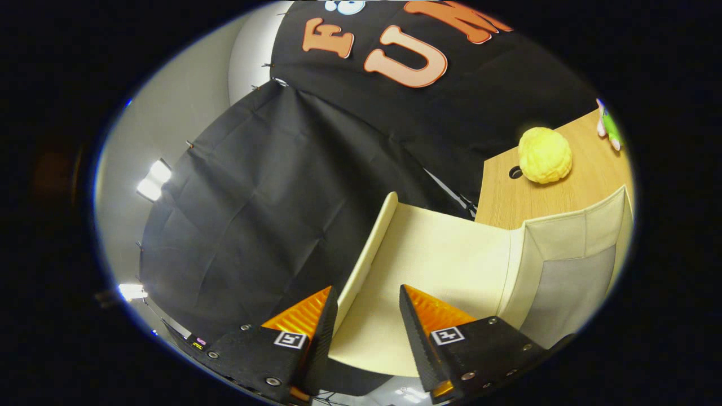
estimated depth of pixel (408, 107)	67.4 centimetres
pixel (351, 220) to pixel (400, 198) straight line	24.6 centimetres
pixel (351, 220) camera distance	77.6 centimetres
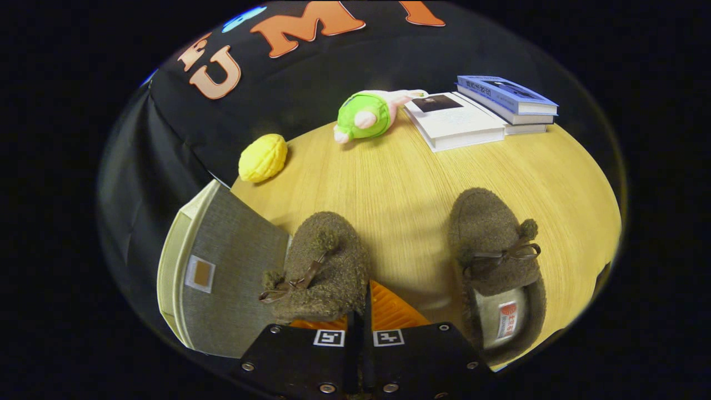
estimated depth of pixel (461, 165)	27.3 centimetres
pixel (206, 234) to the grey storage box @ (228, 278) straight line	6.2 centimetres
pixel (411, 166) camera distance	31.4 centimetres
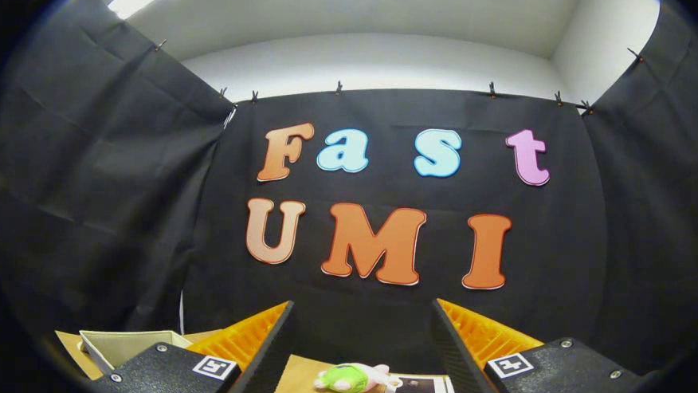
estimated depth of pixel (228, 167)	126.2 centimetres
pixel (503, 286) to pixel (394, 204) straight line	55.2 centimetres
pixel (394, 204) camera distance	99.3 centimetres
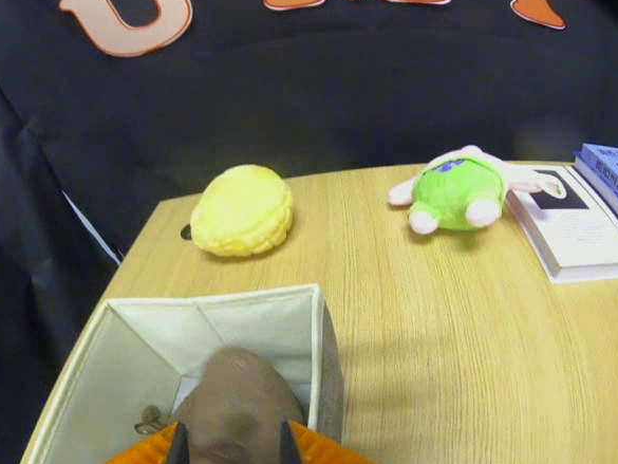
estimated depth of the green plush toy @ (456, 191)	41.4 centimetres
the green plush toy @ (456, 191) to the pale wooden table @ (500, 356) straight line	22.8 centimetres
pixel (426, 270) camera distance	44.3 centimetres
